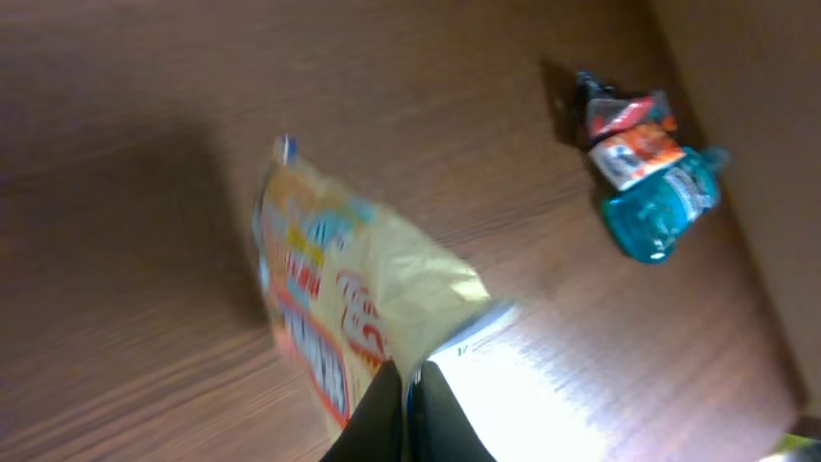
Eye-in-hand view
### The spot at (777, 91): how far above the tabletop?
8 cm.

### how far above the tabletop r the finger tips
23 cm.

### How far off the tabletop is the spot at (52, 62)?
0 cm.

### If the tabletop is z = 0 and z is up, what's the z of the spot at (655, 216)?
3 cm.

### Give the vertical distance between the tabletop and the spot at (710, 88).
3 cm.

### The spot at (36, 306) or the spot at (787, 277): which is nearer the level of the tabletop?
The spot at (36, 306).

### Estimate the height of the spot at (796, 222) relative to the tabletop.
5 cm.

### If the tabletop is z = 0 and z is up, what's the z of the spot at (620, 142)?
2 cm.

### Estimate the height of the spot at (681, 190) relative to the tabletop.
4 cm.

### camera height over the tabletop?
32 cm.

